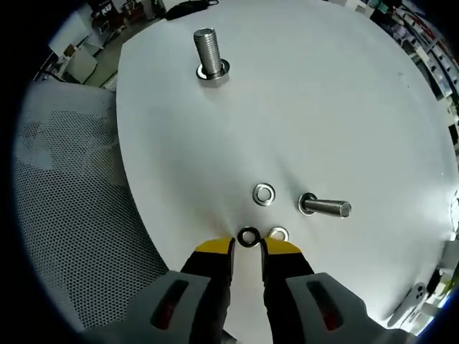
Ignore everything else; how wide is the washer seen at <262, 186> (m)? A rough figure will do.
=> I'd put it at 0.02 meters.
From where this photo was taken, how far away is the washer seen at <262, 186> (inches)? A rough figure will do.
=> That's 5 inches.
